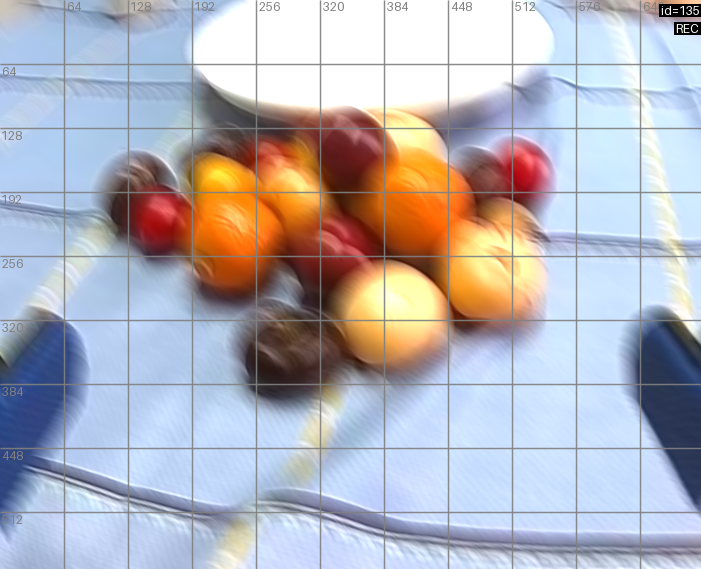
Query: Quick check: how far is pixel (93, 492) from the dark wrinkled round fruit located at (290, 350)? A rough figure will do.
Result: Roughly 10cm
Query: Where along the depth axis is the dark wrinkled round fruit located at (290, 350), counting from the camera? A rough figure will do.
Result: Roughly 26cm
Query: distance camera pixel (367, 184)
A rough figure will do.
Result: Roughly 32cm
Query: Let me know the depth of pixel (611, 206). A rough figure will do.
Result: Roughly 34cm
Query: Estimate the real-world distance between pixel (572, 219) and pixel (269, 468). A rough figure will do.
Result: Roughly 20cm
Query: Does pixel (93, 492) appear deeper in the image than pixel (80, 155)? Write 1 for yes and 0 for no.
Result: 0
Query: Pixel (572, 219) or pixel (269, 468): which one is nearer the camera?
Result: Pixel (269, 468)
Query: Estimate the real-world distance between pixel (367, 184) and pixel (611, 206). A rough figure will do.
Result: Roughly 14cm
